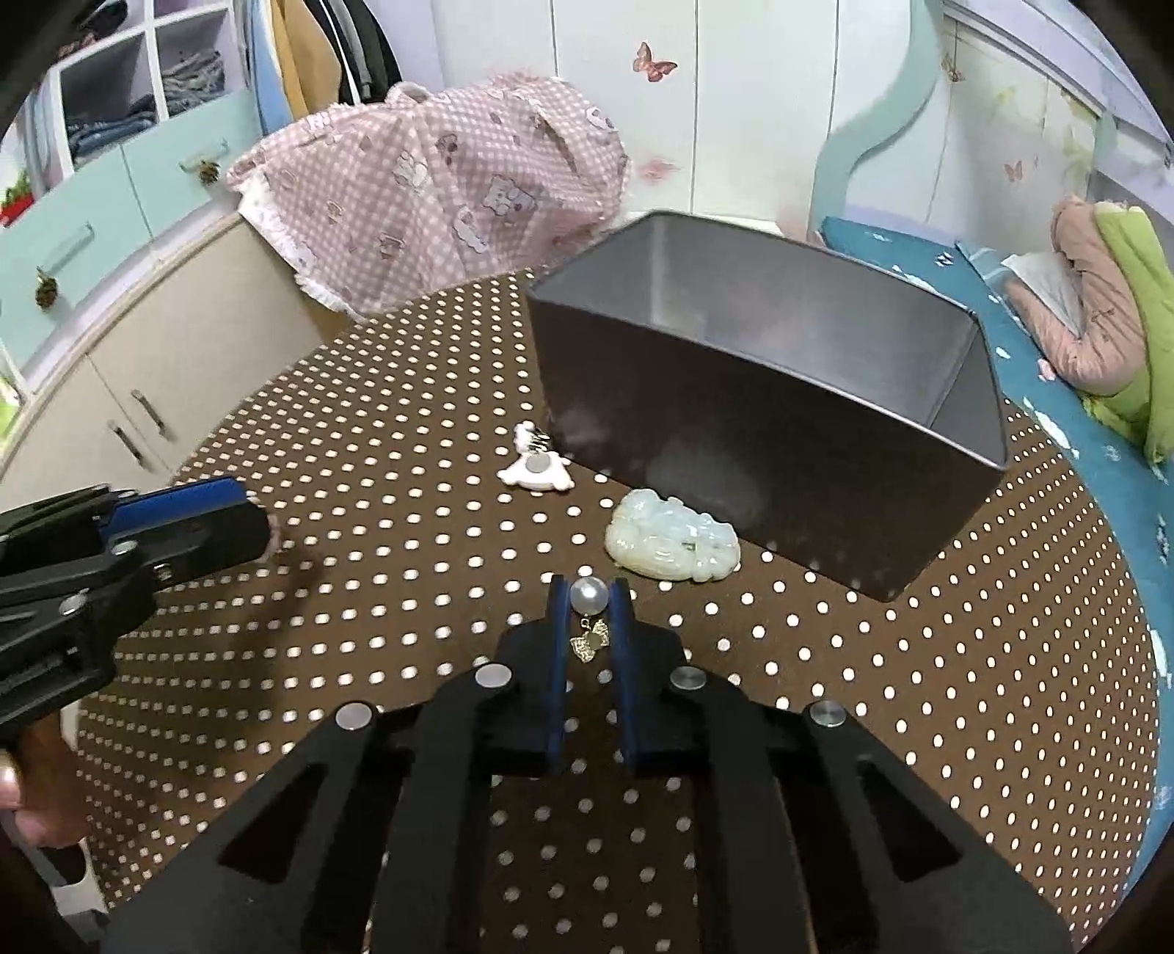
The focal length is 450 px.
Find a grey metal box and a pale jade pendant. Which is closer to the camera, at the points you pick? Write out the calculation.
Grey metal box: at (771, 410), depth ≈ 10.3 cm
Pale jade pendant: at (672, 547), depth ≈ 13.6 cm
Comparison: 10.3 < 13.6
Answer: grey metal box
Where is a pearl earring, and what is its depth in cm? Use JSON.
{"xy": [588, 595], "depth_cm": 12.3}
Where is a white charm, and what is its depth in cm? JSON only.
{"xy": [537, 470], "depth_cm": 16.8}
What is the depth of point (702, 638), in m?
0.124
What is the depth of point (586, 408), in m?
0.143
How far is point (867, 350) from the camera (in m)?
0.158
